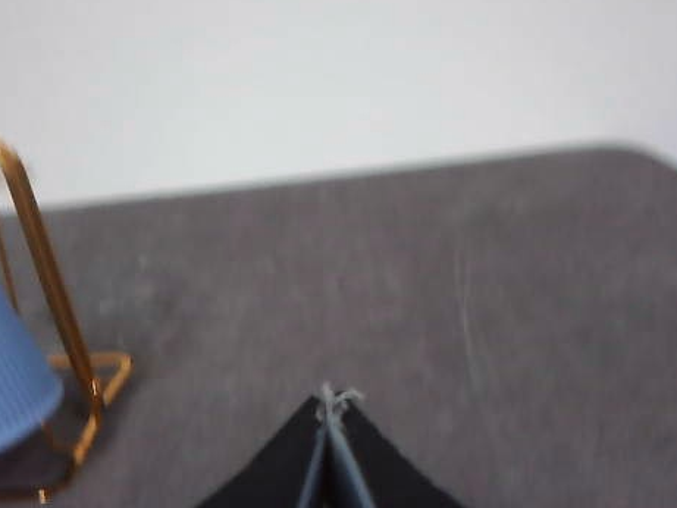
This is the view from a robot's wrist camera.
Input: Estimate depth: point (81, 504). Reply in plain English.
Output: The depth is 33.0 centimeters.
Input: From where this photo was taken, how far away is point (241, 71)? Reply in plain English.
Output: Depth: 72.8 centimeters.
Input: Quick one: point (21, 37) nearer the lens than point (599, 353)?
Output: No
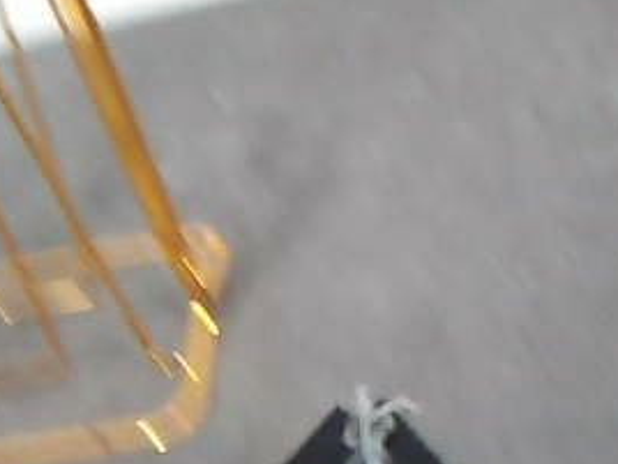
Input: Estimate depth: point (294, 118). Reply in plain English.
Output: The depth is 55.6 centimeters.
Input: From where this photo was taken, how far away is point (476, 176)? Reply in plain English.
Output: Depth: 45.7 centimeters.
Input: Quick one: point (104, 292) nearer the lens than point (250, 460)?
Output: No
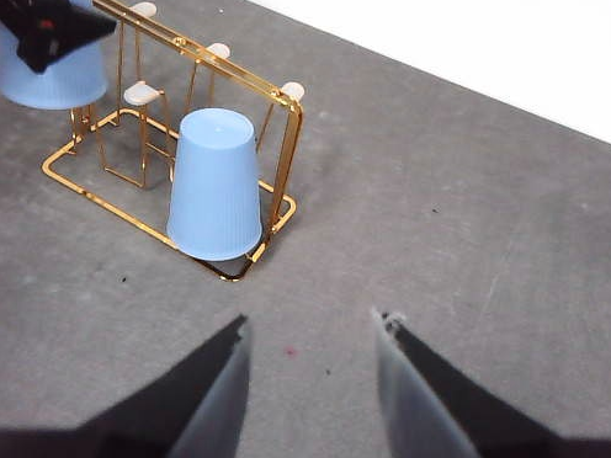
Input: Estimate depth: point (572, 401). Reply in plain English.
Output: The depth is 51.3 centimeters.
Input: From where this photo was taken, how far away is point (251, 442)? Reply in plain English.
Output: Depth: 42.8 centimeters.
